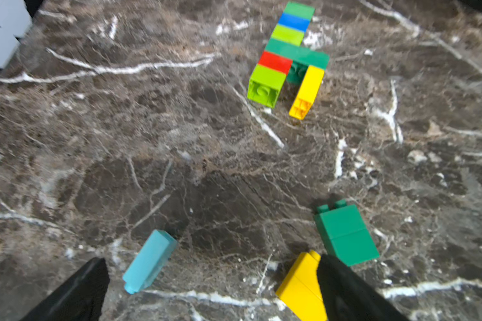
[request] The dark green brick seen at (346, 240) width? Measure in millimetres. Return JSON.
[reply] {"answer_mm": 36}
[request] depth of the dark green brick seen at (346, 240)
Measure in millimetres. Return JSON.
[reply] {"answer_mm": 170}
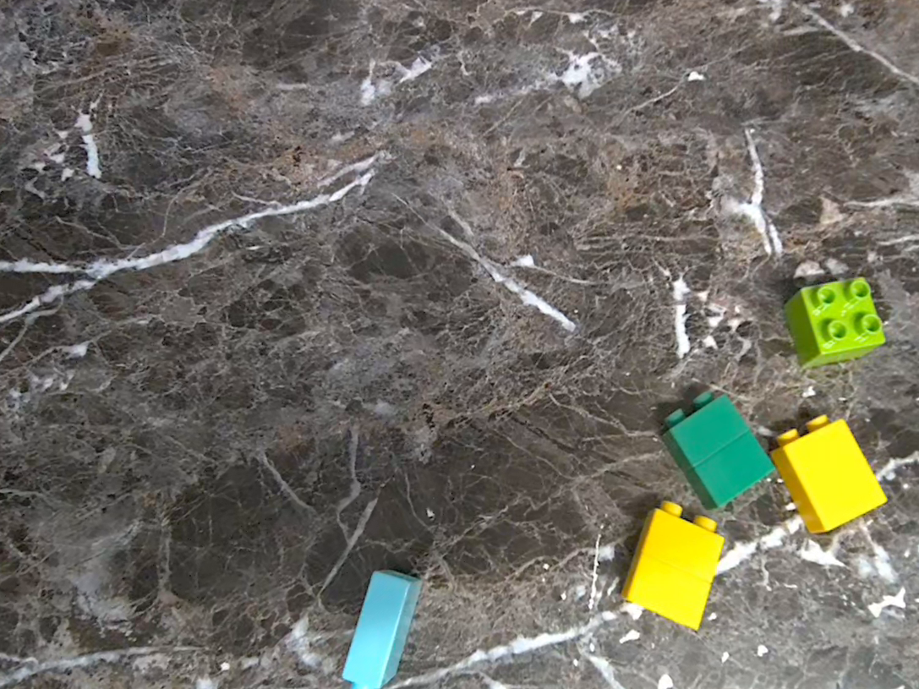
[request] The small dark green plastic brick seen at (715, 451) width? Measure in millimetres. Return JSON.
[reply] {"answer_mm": 36}
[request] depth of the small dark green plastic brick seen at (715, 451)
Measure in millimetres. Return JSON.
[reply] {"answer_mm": 253}
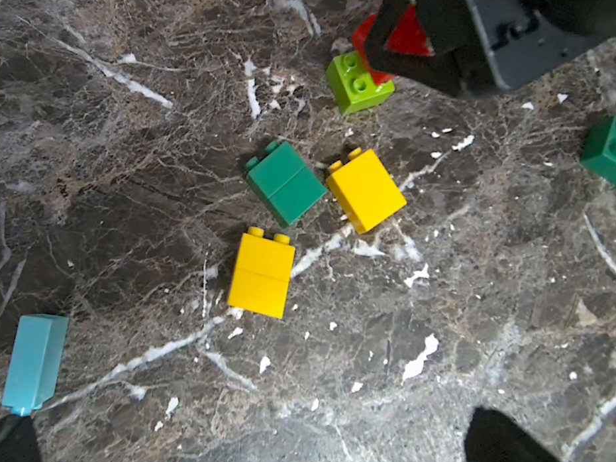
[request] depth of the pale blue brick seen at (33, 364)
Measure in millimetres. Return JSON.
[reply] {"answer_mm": 214}
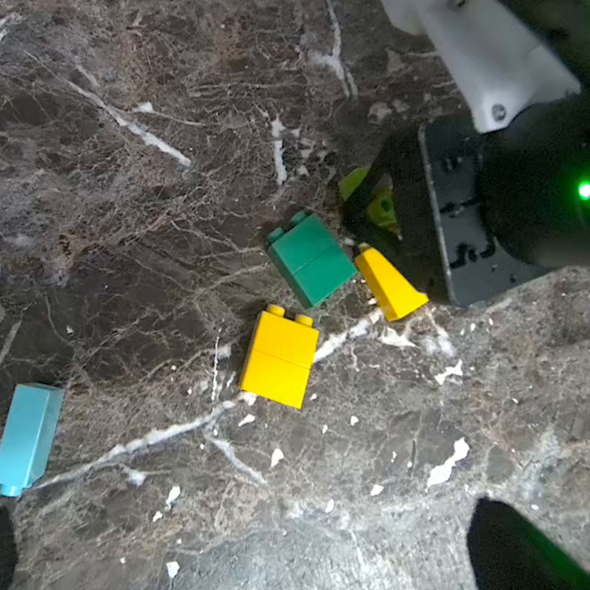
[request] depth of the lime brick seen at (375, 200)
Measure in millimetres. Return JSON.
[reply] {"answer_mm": 251}
